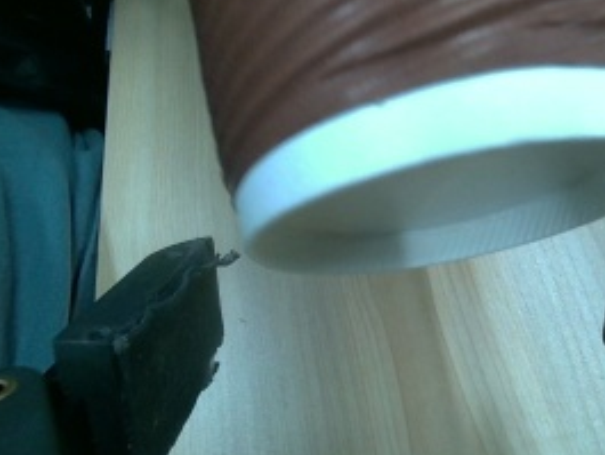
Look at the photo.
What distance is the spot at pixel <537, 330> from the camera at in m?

0.165 m.

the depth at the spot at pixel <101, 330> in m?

0.069 m.

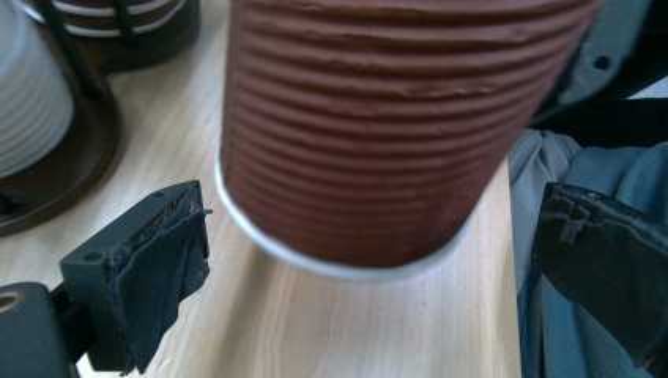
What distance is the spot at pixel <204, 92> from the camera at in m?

0.204 m.

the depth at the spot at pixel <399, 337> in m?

0.179 m.

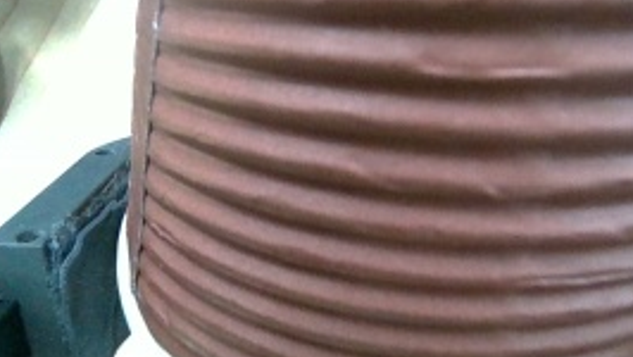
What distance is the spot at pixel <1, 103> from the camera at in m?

0.180 m.

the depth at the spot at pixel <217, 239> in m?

0.053 m.

